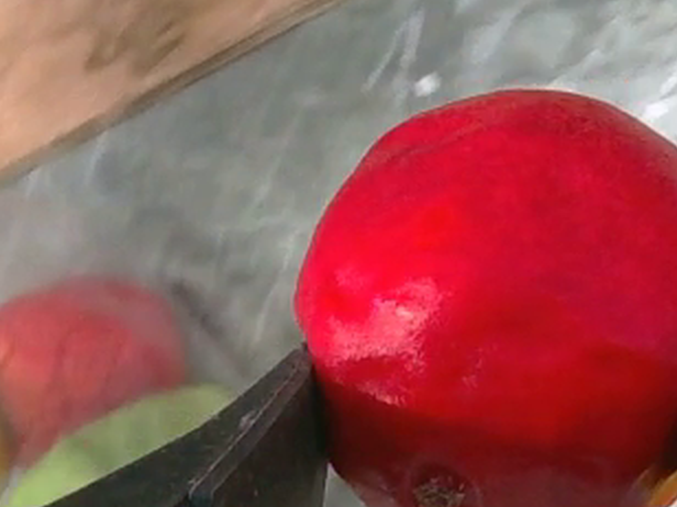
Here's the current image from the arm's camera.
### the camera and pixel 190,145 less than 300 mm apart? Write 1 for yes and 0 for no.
0

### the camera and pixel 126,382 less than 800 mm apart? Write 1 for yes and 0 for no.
1

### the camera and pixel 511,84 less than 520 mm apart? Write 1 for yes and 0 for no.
1

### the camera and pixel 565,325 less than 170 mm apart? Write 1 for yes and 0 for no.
1

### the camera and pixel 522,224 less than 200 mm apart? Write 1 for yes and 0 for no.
1

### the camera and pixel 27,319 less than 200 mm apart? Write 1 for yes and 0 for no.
0

